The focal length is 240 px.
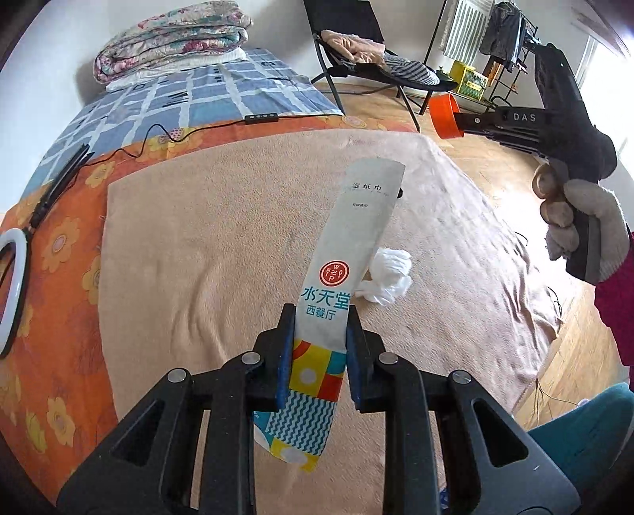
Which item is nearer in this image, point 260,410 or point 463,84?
point 260,410

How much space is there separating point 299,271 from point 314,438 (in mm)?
173

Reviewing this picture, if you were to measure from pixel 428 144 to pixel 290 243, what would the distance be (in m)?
0.433

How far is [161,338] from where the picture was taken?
0.183 m

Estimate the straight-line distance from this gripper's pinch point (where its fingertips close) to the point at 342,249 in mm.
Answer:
38

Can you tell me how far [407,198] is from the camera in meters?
0.351

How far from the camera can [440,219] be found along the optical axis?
13.45 inches

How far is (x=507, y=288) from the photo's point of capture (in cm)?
29.0

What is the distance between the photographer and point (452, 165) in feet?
1.532

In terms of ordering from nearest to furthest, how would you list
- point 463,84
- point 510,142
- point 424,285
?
point 510,142
point 424,285
point 463,84

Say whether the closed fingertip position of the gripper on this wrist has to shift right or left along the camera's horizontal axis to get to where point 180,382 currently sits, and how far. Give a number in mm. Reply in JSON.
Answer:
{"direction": "left", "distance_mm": 44}

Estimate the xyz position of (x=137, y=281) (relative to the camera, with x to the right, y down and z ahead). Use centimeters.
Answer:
(-19.2, 3.4, 20.7)

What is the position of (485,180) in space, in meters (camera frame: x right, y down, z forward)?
(0.951, -0.395, 1.115)

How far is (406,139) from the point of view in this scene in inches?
18.46

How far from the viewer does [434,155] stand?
0.469 metres

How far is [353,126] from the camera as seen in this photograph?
0.490 metres

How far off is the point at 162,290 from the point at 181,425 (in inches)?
7.91

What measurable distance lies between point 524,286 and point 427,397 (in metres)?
0.393

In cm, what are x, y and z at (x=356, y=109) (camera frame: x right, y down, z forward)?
(22.9, -84.0, 128.2)

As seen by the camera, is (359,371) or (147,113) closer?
(359,371)

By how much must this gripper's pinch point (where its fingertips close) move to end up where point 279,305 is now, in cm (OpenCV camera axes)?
(-3.6, 1.7, 9.5)

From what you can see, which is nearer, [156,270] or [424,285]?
[156,270]

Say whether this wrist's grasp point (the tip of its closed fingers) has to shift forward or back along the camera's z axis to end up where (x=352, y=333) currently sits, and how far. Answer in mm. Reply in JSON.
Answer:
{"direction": "back", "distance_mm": 35}

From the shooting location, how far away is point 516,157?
1.592 m

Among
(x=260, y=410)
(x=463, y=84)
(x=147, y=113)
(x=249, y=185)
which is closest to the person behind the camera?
(x=260, y=410)

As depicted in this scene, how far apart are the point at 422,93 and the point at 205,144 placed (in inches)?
81.17

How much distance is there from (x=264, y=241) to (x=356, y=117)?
44.0 centimetres
